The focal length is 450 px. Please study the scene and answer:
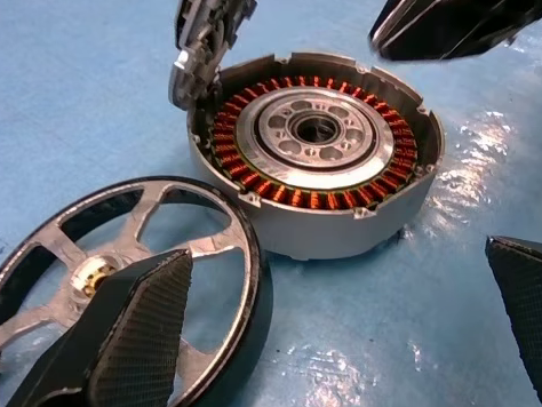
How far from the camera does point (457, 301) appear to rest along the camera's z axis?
0.156m

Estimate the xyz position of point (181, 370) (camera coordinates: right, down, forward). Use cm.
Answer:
(-2.1, 3.9, 10.8)

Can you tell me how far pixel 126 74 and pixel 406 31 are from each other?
0.166 metres

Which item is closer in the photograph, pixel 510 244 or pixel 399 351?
pixel 510 244

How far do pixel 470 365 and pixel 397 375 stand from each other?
25mm

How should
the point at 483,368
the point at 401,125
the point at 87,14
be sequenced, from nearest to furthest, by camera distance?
the point at 483,368 < the point at 401,125 < the point at 87,14

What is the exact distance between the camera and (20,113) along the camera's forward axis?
20.4cm

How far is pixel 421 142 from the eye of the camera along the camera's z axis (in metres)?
0.173

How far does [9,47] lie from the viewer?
0.232m

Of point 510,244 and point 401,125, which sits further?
point 401,125

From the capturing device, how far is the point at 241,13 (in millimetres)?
160

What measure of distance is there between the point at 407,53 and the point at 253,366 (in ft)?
0.284

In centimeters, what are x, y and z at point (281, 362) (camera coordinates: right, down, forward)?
(0.4, 4.9, 13.8)

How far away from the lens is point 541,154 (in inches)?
8.29

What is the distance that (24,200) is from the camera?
177 mm

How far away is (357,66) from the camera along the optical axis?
19.0cm

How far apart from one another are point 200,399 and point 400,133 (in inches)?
4.74

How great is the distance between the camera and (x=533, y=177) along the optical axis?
19.9 cm

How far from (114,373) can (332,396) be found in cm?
8.4

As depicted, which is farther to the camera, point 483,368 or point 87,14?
point 87,14

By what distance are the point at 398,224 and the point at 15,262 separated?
12.5cm

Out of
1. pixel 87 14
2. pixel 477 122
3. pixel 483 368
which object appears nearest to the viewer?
pixel 483 368

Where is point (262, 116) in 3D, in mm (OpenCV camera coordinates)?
(-3, -33, 173)
